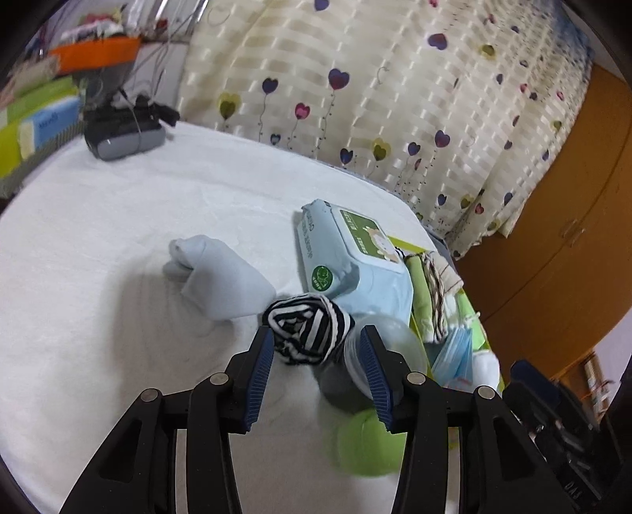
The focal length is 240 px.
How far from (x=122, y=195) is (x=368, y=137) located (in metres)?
0.650

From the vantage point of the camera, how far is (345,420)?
169 mm

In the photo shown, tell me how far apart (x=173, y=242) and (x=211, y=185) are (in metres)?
0.120

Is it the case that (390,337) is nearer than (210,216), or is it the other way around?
(390,337)

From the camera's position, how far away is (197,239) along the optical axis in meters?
0.166

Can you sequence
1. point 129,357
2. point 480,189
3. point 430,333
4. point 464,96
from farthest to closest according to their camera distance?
point 480,189
point 464,96
point 430,333
point 129,357

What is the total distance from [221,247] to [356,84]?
0.600 metres

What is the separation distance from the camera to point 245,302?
6.80 inches

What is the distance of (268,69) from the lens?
1.414 ft

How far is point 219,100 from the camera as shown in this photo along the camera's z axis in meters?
0.455

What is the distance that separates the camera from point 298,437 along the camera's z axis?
0.480 ft

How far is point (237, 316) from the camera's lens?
172 mm

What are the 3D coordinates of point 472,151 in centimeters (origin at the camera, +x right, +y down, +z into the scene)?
(57.7, -43.0, 68.5)

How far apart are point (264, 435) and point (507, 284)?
1.086 m

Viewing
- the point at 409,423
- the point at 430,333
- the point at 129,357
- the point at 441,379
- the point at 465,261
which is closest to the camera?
the point at 409,423

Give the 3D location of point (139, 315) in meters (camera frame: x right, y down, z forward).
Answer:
(-0.138, 0.037, 0.153)

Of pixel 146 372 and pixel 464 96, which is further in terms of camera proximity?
pixel 464 96

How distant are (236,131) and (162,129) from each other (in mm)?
275

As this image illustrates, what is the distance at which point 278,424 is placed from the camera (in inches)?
5.84

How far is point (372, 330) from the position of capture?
0.111 metres

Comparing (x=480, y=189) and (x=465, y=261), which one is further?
(x=465, y=261)

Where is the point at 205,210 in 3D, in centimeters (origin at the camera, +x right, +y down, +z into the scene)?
(-12.8, -6.8, 25.9)

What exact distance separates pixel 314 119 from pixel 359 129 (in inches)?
5.17
